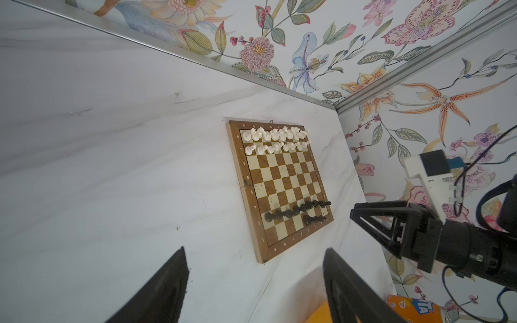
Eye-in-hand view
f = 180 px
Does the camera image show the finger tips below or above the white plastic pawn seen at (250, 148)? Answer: below
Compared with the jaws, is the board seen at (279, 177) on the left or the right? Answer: right
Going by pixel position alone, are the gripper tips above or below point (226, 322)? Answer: above
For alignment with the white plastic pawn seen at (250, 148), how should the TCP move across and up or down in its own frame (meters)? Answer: 0.007 m left, 0.051 m down
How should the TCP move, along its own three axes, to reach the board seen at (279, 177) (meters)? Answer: 0.051 m right, 0.116 m down, 0.256 m forward
